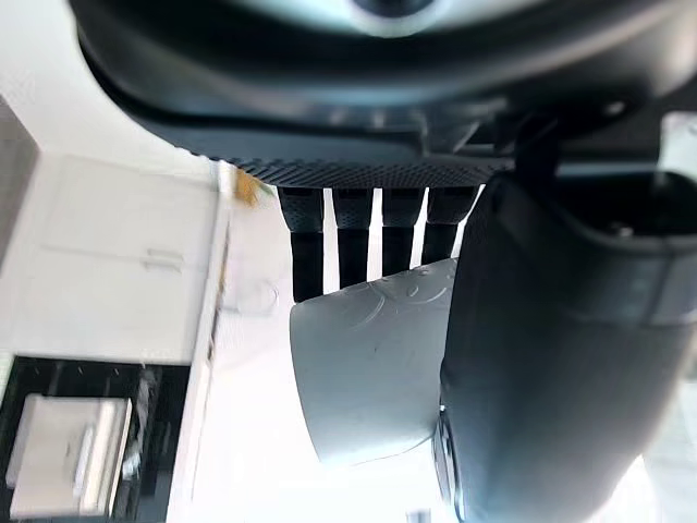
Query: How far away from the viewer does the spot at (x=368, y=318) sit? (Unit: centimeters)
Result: roughly 9.9 centimeters
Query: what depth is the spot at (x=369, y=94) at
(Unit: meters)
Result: roughly 0.046 meters
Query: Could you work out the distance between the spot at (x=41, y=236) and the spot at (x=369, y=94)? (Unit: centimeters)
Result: roughly 178.3 centimeters
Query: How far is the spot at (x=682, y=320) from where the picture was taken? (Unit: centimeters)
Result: roughly 3.9 centimeters
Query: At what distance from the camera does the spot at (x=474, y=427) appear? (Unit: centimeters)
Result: roughly 6.3 centimeters
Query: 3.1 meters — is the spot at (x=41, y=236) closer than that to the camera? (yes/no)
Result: yes
